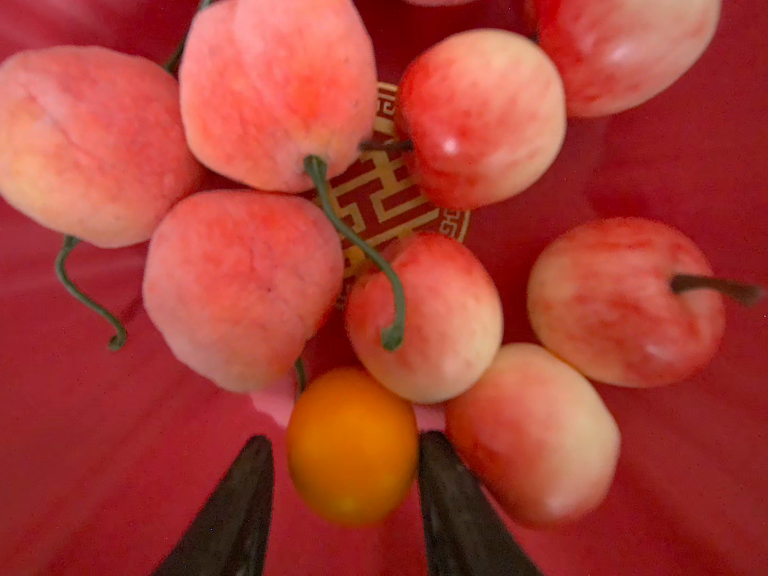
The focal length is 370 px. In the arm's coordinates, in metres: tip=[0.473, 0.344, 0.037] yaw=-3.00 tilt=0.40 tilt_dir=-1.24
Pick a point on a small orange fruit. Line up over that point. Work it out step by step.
Small orange fruit: pixel (352, 425)
Where the gripper would land: (347, 455)
Error right in the image ≈ 0.002 m
Error up in the image ≈ 0.017 m
Image right, in the arm's axes = (cos(yaw), sin(yaw)) = (cos(-3.00), sin(-3.00)) = (-0.990, -0.141)
Image up, in the arm's axes = (-sin(yaw), cos(yaw)) = (0.141, -0.990)
Move = error right × image right + error up × image up = 0.002 × (-0.990, -0.141) + 0.017 × (0.141, -0.990) = (0.000, -0.017) m
Target = tip + move = (0.473, 0.344) + (0.000, -0.017) = (0.473, 0.327) m
Distance to move = √(0.000² + (-0.017)²) = 0.017 m
Already lined up (within 0.02 m)? 0.017 < 0.02, so yes
